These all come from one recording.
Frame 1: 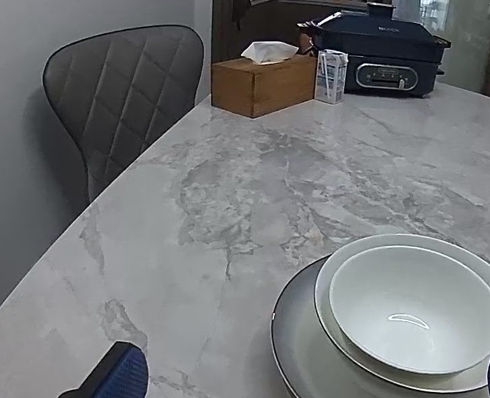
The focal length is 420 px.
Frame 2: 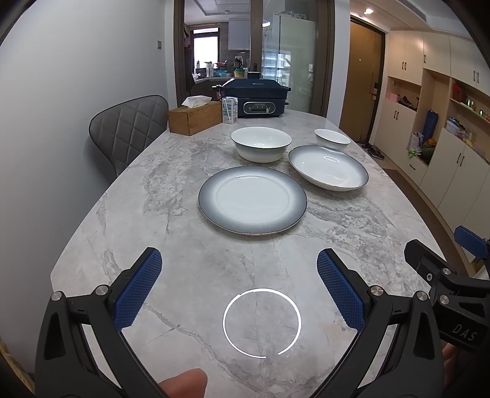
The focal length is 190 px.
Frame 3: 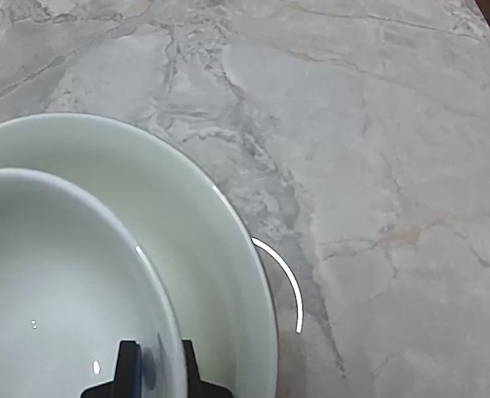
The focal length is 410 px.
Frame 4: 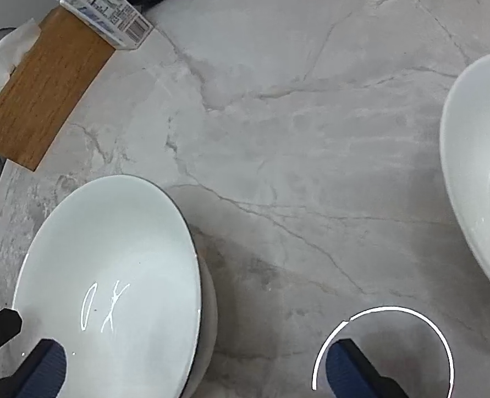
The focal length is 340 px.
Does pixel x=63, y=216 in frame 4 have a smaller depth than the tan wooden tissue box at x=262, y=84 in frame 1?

yes

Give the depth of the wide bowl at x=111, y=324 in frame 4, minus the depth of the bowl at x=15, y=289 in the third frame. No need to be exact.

8 cm

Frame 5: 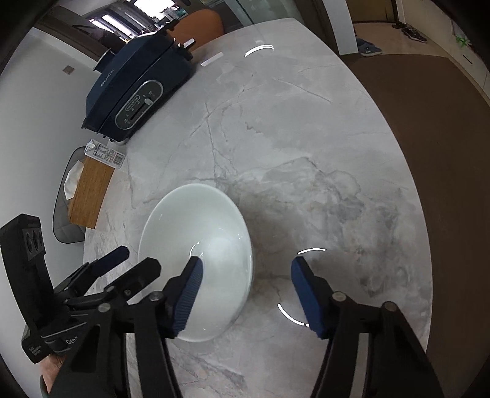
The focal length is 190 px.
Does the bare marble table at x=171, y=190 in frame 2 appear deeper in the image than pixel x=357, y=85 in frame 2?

no

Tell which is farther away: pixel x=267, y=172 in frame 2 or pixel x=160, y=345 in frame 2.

pixel x=267, y=172 in frame 2

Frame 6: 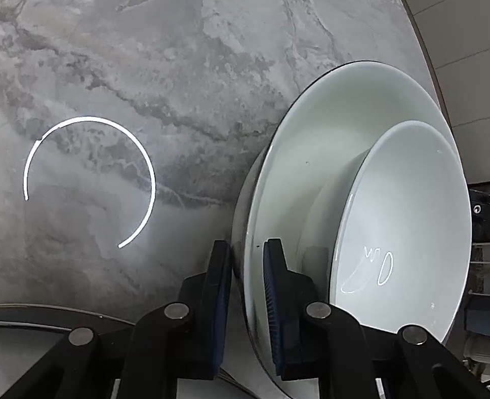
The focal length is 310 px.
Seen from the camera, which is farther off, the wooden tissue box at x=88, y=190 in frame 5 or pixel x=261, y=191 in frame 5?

the wooden tissue box at x=88, y=190 in frame 5

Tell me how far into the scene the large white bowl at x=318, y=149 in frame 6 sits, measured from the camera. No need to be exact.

15 cm

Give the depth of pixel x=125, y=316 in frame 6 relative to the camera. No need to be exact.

13 cm

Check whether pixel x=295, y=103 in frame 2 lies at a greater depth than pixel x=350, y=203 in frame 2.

yes

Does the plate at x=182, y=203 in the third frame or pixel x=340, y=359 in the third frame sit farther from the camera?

pixel x=340, y=359 in the third frame

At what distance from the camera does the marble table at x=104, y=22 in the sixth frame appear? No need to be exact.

12 cm

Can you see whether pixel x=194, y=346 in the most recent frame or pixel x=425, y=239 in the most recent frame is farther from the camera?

pixel x=425, y=239 in the most recent frame

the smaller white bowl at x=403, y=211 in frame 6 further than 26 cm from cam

no

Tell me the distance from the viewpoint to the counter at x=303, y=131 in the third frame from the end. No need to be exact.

20 cm

